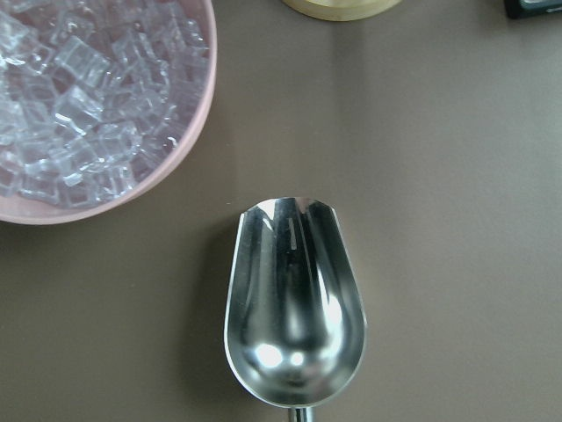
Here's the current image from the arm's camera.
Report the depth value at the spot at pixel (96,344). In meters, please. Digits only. 0.33
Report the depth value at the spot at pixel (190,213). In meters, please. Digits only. 0.33
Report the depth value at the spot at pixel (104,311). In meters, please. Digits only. 0.33
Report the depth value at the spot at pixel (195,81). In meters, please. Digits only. 0.28
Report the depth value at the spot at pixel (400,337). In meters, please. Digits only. 0.32
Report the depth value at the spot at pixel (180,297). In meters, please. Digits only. 0.33
